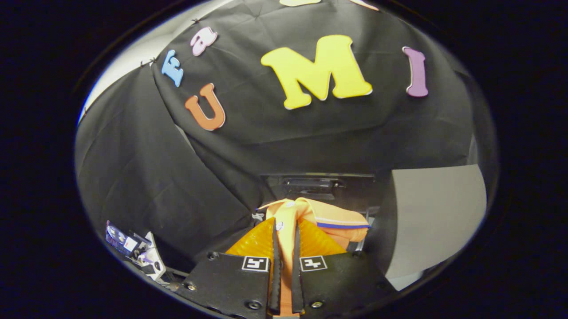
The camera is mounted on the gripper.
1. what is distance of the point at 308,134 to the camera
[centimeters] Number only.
64.7
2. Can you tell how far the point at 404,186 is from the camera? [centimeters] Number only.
24.3
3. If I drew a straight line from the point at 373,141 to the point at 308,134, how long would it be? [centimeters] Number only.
31.9
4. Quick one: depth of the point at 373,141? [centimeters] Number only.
58.3
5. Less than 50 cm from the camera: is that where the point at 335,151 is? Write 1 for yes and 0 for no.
0
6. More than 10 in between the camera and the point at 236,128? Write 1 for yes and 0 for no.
1
